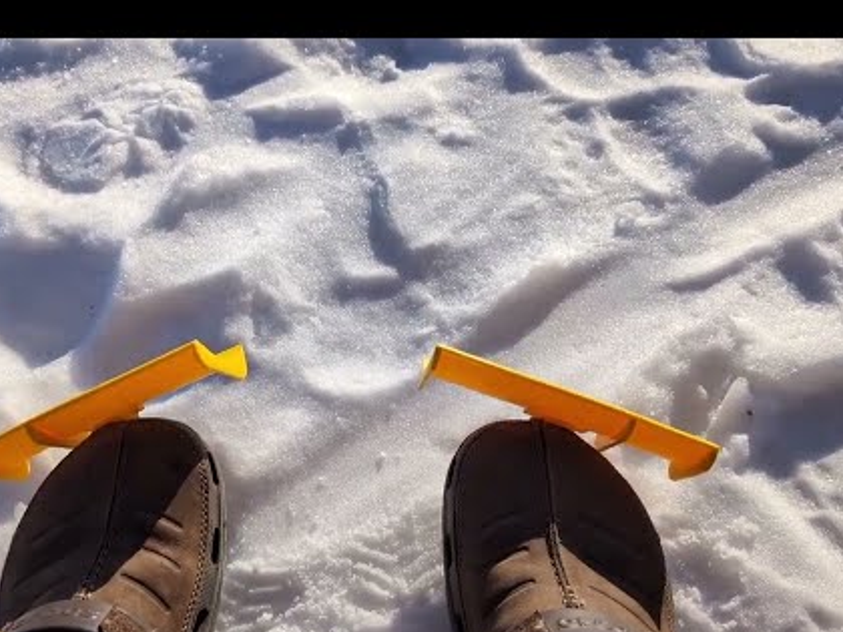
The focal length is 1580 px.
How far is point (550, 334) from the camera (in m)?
0.944
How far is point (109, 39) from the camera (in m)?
1.071
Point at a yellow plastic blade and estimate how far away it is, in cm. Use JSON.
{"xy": [573, 410], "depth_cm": 86.0}
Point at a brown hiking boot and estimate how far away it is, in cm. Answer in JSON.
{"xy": [560, 608], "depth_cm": 80.6}
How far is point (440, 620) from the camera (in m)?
0.868
